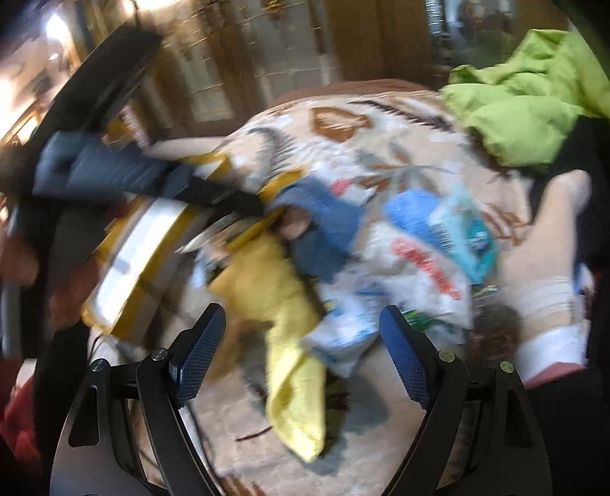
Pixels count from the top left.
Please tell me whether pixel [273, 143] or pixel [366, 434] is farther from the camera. Pixel [273, 143]
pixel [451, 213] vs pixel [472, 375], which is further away Pixel [451, 213]
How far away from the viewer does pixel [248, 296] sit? 17 cm
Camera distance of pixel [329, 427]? 14 cm
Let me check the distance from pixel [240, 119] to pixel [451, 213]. 155 cm
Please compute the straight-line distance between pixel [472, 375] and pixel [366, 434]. 12 cm
